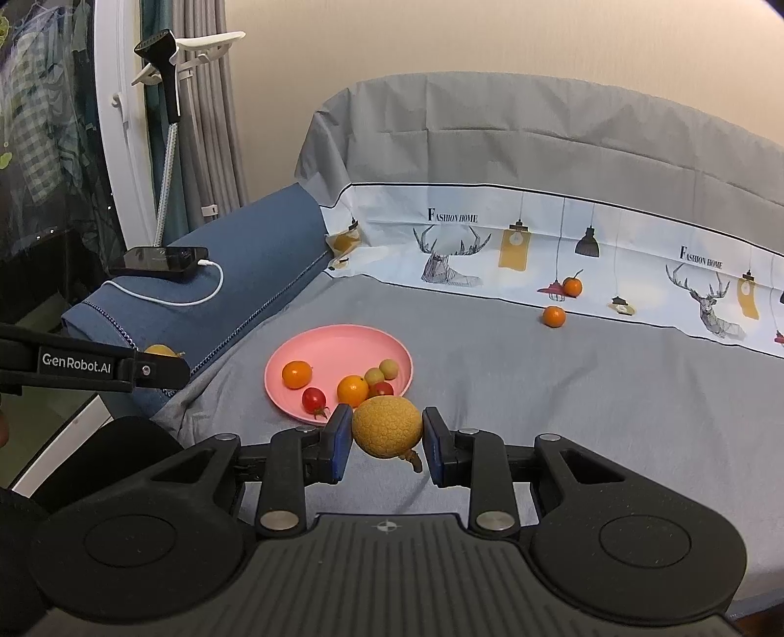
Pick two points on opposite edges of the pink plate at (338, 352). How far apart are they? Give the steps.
True size ≈ 19.7 cm
Edge pixels: (269, 395), (402, 345)
Size in pixels = √((402 - 269)² + (395 - 345)²) = 142 px
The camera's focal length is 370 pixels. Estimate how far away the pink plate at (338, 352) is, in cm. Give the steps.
Distance from the camera = focal length · true size / size in pixels = 370 · 19.7 / 142 = 51.3 cm
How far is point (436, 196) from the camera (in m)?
0.771
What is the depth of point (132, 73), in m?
0.729
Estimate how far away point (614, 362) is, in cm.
48.9
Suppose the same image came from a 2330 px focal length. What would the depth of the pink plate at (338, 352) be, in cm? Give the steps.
Distance from the camera = focal length · true size / size in pixels = 2330 · 19.7 / 142 = 323.2 cm
